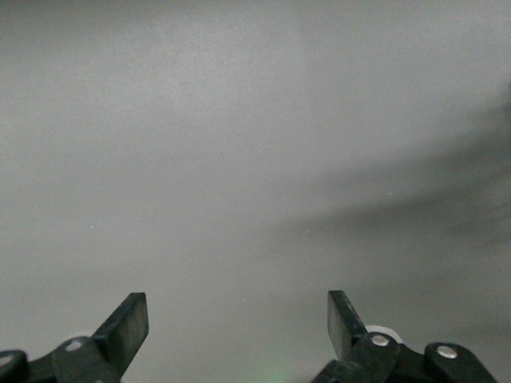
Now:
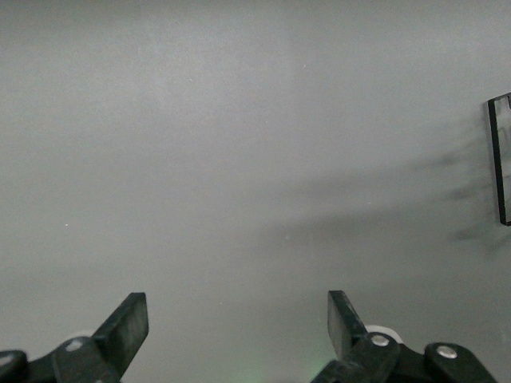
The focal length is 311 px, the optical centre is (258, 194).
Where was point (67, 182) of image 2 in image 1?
[90, 185]
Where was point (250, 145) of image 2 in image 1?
[265, 140]
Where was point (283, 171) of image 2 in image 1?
[300, 165]
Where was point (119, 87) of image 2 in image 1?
[134, 89]
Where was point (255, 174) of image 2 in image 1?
[271, 169]
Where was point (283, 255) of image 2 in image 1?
[304, 249]
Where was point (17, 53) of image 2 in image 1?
[38, 64]
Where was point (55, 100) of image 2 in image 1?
[75, 106]
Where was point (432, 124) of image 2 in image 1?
[455, 108]
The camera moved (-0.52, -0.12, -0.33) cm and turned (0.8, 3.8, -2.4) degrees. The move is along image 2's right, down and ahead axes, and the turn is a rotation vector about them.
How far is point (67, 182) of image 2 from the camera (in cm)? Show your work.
Same point in image 1: (90, 185)
Lens distortion: small
Without the rotation = (90, 185) rotated by (-0.8, -3.8, 2.4) degrees = (63, 181)
Shift in x = 63 - 67 = -4 px, too small to triangulate
Depth ≈ 53.7 cm
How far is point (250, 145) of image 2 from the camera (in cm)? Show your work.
Same point in image 1: (265, 140)
Lens distortion: small
Without the rotation = (265, 140) rotated by (-0.8, -3.8, 2.4) degrees = (247, 144)
Shift in x = 247 - 250 = -3 px, too small to triangulate
Depth ≈ 51.9 cm
